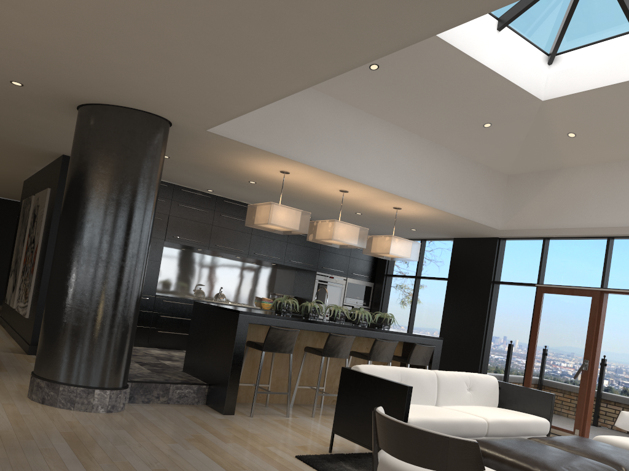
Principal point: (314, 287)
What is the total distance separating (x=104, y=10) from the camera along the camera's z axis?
3121 millimetres

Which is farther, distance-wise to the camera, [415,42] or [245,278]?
[245,278]

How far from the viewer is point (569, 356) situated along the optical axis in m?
7.34

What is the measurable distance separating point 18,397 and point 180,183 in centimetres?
412

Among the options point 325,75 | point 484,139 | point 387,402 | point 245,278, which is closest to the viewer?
point 325,75

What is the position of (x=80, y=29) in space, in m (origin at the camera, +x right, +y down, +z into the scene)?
(-1.48, -1.63, 3.42)

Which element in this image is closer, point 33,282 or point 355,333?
point 355,333

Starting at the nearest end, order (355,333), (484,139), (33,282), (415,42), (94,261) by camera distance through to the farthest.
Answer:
(415,42)
(94,261)
(355,333)
(484,139)
(33,282)

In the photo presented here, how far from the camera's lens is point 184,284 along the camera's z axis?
30.0 feet

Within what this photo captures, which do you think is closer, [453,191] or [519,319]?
[453,191]

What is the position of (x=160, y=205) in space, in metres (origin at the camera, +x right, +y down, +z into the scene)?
(-2.31, -1.23, 8.11)

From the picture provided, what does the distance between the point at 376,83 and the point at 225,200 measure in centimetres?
366

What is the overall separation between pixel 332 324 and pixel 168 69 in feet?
10.9

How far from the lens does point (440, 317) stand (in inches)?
368

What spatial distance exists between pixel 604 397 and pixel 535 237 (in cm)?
296

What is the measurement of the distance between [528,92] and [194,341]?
4690 mm

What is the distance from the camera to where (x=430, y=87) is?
587 cm

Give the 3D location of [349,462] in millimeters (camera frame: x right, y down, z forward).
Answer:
(282, 1427, 4407)

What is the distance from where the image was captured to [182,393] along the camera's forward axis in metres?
5.67

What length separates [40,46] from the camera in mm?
3796

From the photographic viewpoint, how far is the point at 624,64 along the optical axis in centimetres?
542

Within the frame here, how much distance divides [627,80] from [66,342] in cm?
593

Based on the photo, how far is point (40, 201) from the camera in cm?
812
